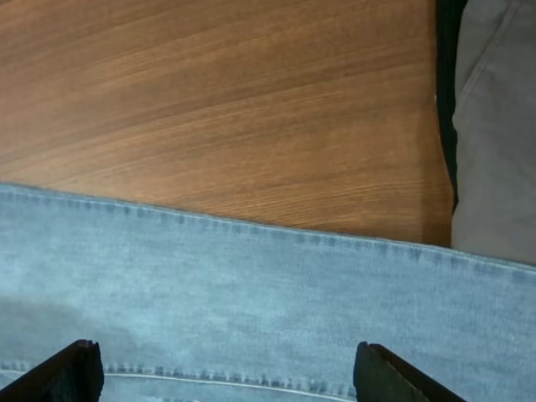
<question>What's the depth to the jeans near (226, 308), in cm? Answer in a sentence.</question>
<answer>The camera is 38.1 centimetres from the jeans near (226, 308).</answer>
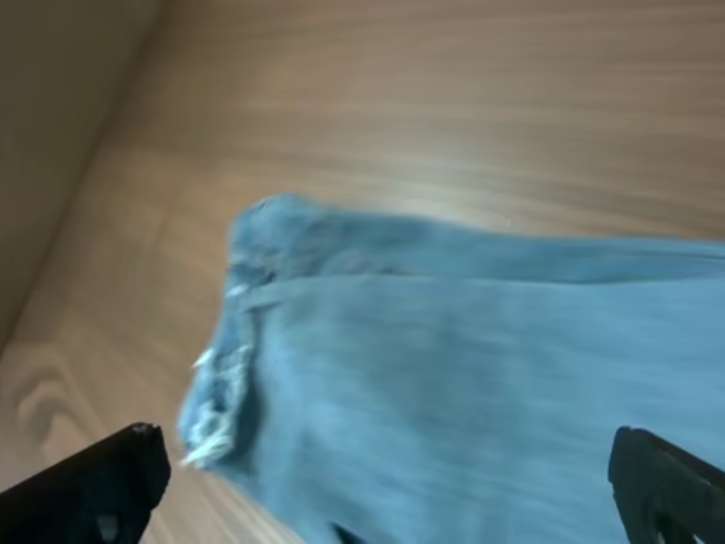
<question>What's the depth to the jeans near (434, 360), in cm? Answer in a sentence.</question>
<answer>The camera is 29.2 centimetres from the jeans near (434, 360).</answer>
